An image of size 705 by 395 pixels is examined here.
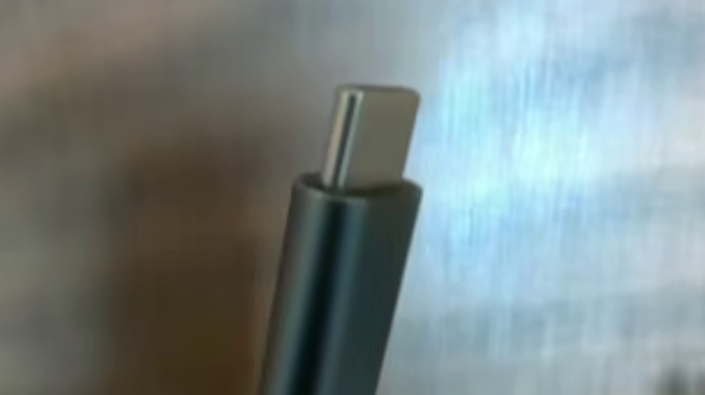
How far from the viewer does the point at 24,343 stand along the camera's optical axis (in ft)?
0.310

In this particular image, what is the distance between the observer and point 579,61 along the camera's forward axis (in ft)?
0.332

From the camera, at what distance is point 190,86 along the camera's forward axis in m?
0.097

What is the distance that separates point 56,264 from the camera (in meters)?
0.095

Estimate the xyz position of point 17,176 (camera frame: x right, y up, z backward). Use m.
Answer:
(-0.044, 0.003, -0.095)

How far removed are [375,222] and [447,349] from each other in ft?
0.102

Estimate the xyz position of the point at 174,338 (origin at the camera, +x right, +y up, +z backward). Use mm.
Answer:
(-23, -18, -96)

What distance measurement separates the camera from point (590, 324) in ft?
0.330

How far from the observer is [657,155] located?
0.334ft

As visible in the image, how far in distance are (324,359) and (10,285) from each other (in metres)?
0.045

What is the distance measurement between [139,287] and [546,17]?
0.208 feet

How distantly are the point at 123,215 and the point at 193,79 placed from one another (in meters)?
0.020

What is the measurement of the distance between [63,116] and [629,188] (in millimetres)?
74

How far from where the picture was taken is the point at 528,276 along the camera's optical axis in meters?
0.100

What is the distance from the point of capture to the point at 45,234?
95 mm

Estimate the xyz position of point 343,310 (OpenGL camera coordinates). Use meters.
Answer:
(-0.001, -0.012, -0.078)

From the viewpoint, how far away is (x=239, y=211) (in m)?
0.097

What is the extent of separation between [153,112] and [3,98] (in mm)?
20
